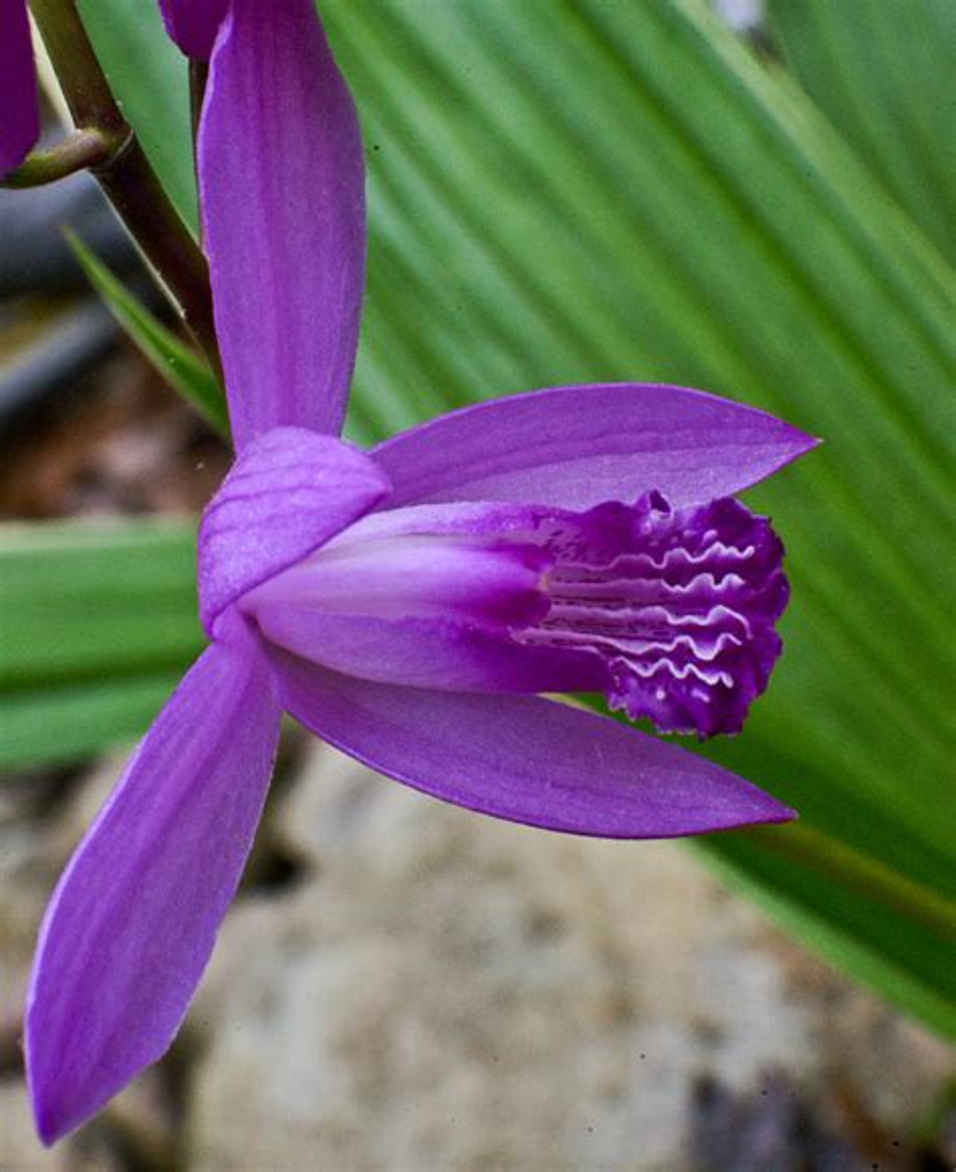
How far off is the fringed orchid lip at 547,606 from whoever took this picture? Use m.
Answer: It's 0.111 m away.
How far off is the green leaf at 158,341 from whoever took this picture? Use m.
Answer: It's 0.140 m away.
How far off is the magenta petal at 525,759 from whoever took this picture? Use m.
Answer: It's 0.111 m away.
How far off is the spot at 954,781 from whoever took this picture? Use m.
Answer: It's 0.154 m away.
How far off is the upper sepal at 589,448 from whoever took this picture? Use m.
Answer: It's 0.112 m away.
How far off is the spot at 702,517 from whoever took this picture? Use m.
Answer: It's 0.112 m away.
